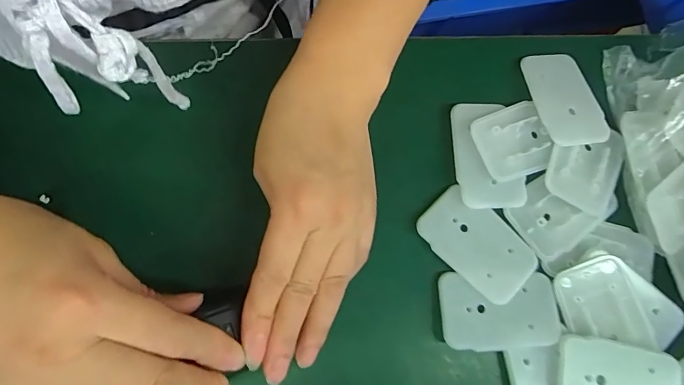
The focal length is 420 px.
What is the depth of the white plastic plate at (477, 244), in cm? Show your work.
Edge pixels: (432, 204), (523, 285)
Physical span: about 7.2 cm
Apparent span = sqrt((523 - 432)^2 + (285 - 204)^2) = 122 px
Distance from the camera = focal length * physical span / apparent span = 420 * 7.2 / 122 = 24.8 cm
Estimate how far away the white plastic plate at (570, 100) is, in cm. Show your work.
Edge pixels: (546, 54), (584, 145)
Physical span: about 6.3 cm
Apparent span = sqrt((584 - 546)^2 + (145 - 54)^2) = 99 px
Distance from the camera = focal length * physical span / apparent span = 420 * 6.3 / 99 = 26.7 cm
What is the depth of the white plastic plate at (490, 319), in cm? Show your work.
Edge pixels: (440, 311), (558, 311)
Physical span: about 6.7 cm
Apparent span = 558 - 440 = 118 px
Distance from the camera = focal length * physical span / apparent span = 420 * 6.7 / 118 = 23.8 cm
